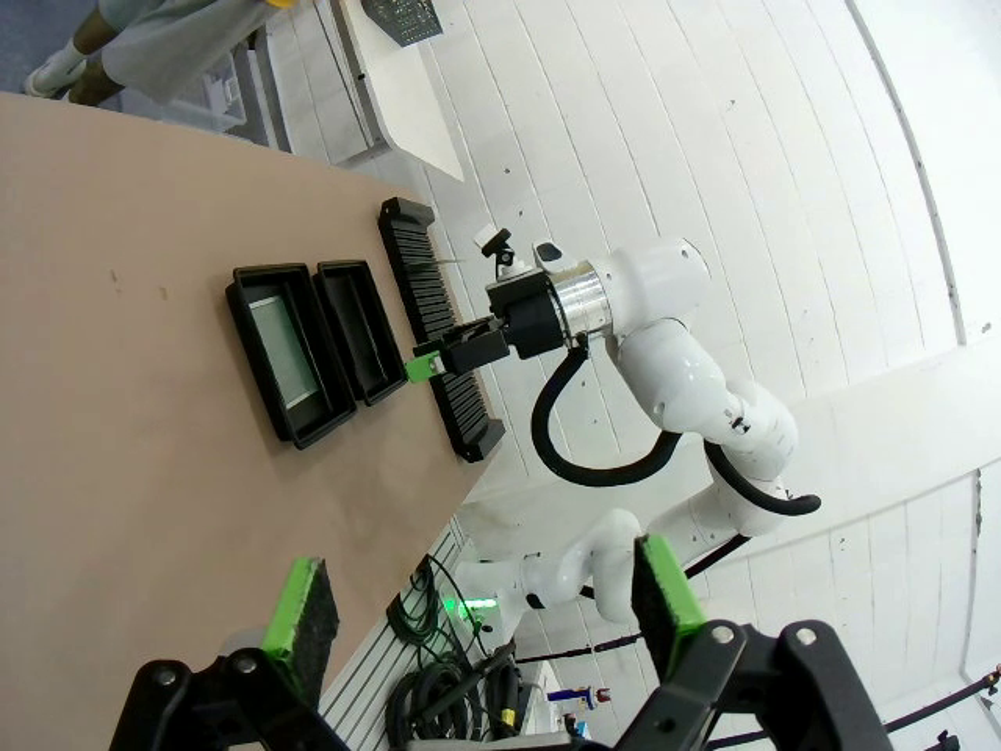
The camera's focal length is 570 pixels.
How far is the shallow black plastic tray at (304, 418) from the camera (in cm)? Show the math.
Real span ≈ 19.2 cm
Edges: (260, 266), (321, 436)
Apparent span = √((321 − 260)² + (436 − 266)²) = 181 px
Depth = focal length × real span ÷ apparent span = 570 × 19.2 ÷ 181 = 60.5 cm
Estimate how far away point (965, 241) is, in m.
1.677
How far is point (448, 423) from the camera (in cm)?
97.5
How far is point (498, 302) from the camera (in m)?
0.588
